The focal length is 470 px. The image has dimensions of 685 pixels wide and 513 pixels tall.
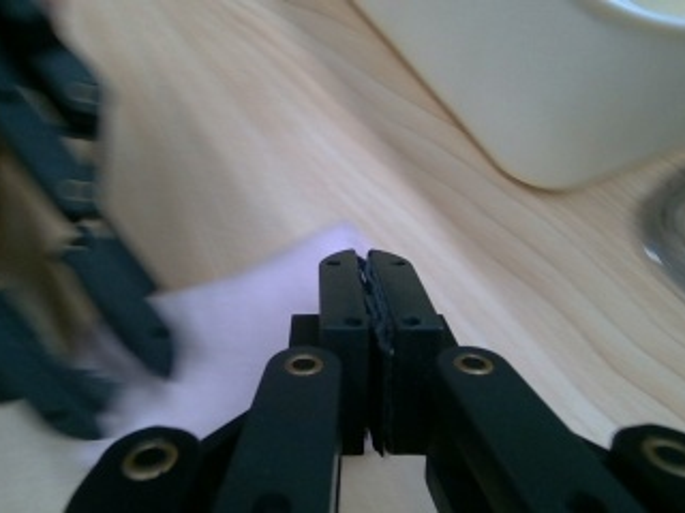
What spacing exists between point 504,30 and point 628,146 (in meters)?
0.065

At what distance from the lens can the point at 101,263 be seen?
4.03 inches

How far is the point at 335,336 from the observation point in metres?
0.069

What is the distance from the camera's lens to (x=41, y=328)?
0.138 metres

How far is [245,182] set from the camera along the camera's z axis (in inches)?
7.04

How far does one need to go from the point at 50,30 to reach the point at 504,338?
15.3 cm

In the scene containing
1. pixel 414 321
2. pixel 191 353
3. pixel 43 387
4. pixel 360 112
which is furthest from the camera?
pixel 360 112

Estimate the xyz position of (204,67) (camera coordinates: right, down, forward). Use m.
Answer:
(-0.064, -0.088, 0.213)

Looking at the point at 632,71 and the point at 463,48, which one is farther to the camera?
the point at 463,48

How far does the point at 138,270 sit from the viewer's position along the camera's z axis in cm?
11.0

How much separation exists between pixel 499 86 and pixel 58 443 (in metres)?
0.187

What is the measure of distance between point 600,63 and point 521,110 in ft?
0.111

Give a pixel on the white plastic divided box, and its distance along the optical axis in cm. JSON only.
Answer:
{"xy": [598, 97], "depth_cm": 15.1}

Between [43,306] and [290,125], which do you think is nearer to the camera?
[43,306]

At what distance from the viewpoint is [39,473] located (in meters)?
0.117

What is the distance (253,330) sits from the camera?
144 millimetres

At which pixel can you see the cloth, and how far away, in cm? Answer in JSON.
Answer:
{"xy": [232, 343], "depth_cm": 14.3}

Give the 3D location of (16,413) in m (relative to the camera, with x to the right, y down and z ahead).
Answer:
(-0.090, 0.044, 0.124)

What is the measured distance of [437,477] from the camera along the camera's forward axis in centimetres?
7.0
